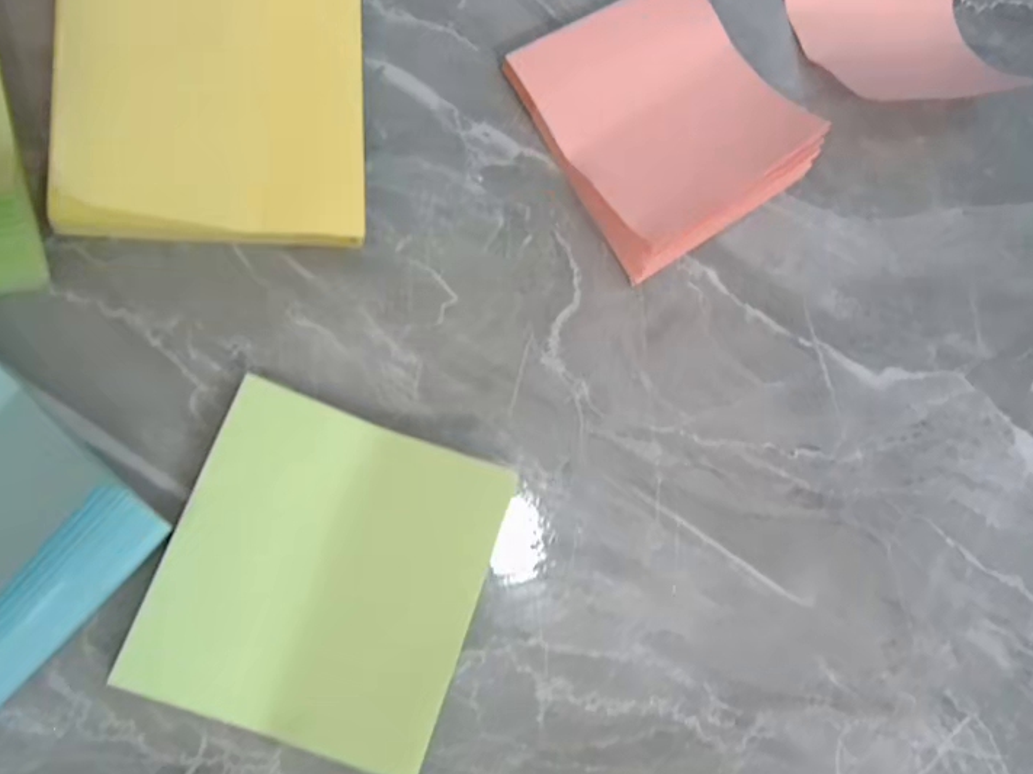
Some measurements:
### If a flashlight at the thin pink paper page at (654,111) were aimed straight at the green page at (316,590), which way across the photo would its beam point, left or right?
left

### To correct an aim that landed on the thin pink paper page at (654,111) when the green page at (316,590) was the target, which way in the image should it move, right or left?
left

